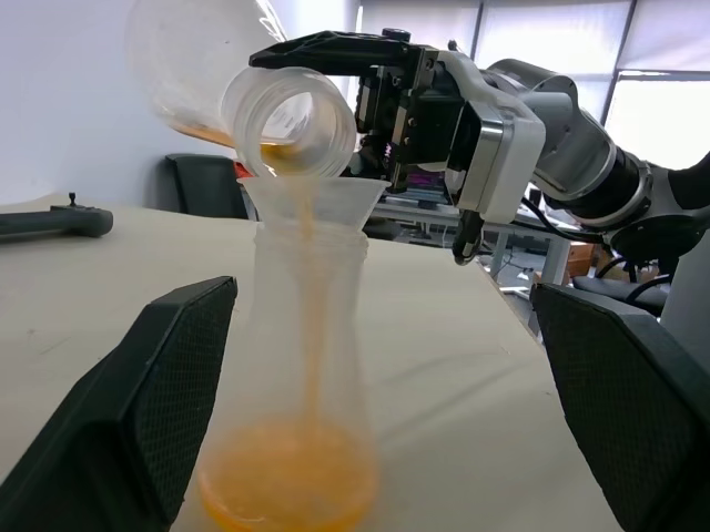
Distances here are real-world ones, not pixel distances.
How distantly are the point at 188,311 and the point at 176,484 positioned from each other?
0.028m

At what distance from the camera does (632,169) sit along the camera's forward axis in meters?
0.301

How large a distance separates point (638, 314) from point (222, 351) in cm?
7.8

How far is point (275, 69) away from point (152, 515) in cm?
16.8

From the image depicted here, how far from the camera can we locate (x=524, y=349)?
382 mm

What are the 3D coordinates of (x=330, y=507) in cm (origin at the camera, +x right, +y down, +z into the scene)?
(-1.0, 10.4, 18.8)

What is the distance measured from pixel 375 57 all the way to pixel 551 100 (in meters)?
0.120

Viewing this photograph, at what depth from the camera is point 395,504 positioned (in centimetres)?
19.5

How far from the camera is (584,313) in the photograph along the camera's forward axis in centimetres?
8.0

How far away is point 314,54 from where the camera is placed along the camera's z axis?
0.185 m

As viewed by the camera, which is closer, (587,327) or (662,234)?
(587,327)

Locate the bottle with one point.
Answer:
[302,378]

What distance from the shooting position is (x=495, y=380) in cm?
32.3

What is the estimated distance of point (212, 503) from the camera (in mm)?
181

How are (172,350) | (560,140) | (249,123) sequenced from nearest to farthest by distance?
(172,350) → (249,123) → (560,140)

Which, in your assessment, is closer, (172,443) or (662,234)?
(172,443)

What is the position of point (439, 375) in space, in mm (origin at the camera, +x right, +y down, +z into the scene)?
(63, 79, 322)

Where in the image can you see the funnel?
(317,202)

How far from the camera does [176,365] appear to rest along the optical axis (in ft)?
0.220
